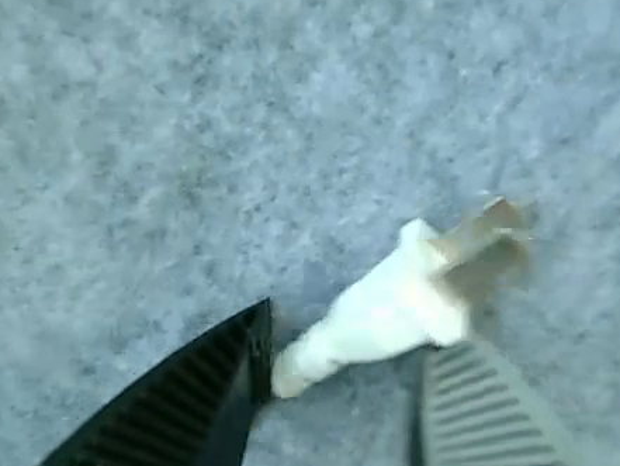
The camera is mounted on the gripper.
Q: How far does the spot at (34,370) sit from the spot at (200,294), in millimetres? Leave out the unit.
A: 38
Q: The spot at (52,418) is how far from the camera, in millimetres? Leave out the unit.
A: 130
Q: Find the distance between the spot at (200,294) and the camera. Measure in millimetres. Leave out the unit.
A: 117
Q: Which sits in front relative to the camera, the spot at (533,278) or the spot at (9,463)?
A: spot at (533,278)
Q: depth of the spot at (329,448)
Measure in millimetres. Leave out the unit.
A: 132
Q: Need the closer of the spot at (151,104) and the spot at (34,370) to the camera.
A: spot at (151,104)
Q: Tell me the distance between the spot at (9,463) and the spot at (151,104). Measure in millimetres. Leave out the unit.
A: 85
